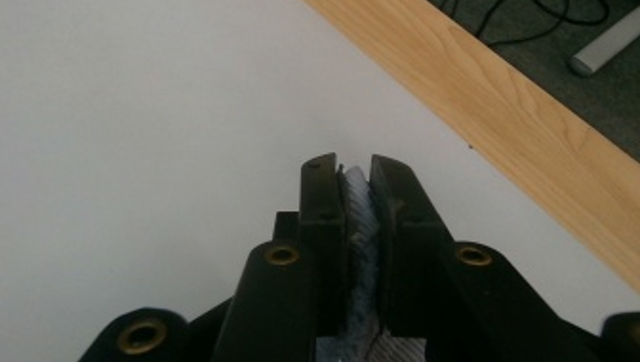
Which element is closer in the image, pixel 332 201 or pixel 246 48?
pixel 332 201

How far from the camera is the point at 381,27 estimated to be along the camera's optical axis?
0.314 meters

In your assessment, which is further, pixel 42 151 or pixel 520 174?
pixel 520 174

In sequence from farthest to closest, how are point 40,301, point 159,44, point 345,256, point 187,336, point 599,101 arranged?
point 599,101 → point 159,44 → point 40,301 → point 345,256 → point 187,336

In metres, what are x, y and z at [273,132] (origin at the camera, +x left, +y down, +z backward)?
(0.027, -0.029, -0.241)

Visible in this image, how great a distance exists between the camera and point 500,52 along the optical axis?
1181 mm

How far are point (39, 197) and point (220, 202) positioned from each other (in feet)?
0.304

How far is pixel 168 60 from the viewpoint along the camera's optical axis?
0.258 m

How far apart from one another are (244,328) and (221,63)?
231 millimetres

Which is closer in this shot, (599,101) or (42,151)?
(42,151)

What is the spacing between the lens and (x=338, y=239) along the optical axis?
7.8cm

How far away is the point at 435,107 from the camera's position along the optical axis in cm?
28.5

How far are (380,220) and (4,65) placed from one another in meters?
0.267

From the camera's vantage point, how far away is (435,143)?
9.77 inches

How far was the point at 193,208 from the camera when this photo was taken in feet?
0.708

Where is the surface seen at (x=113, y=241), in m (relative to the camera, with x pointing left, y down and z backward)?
(0.103, 0.030, -0.204)

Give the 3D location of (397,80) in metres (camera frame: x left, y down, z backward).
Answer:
(-0.050, -0.065, -0.267)

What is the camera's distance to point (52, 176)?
8.49 inches

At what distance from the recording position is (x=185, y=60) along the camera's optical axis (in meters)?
0.259

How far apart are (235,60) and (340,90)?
70 millimetres

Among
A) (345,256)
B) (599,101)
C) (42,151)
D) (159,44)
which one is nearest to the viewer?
(345,256)

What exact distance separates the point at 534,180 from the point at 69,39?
31.1 cm

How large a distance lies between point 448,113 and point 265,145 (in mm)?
131
